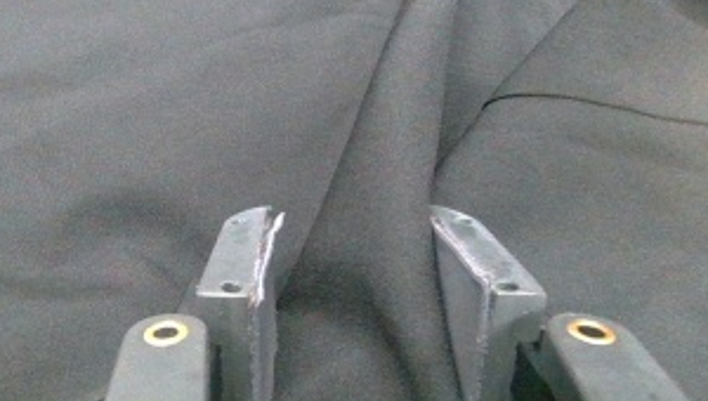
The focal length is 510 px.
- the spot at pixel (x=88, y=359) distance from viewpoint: 3.3 inches
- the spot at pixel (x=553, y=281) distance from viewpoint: 4.0 inches
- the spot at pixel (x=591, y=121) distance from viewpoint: 5.6 inches
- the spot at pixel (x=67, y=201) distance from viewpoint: 4.1 inches
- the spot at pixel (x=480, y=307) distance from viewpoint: 3.1 inches
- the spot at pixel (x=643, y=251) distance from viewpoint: 4.4 inches
